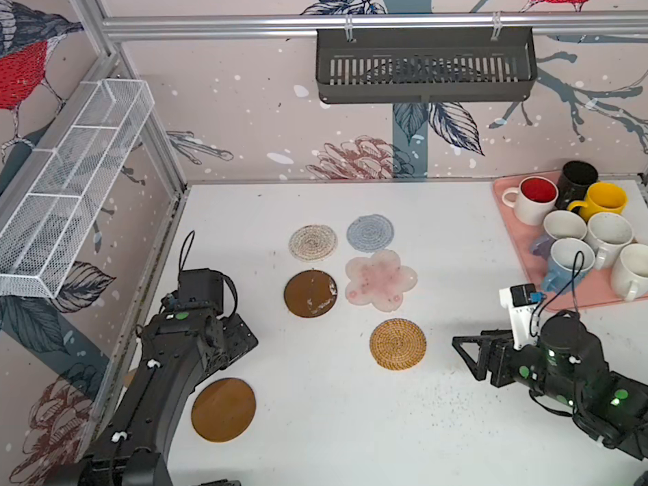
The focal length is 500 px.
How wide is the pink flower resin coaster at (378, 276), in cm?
14.8
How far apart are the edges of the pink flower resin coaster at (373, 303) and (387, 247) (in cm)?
13.6
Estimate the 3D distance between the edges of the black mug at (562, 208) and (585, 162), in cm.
12.5
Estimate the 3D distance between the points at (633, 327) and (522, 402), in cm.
27.0
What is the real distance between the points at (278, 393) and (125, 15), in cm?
76.9
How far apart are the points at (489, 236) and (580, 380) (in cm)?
53.8
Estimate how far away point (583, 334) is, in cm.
61.7
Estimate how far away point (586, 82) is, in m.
1.079
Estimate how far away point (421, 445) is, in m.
0.839
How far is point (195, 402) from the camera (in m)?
0.878
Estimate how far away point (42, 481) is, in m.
0.799
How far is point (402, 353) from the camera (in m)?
0.940
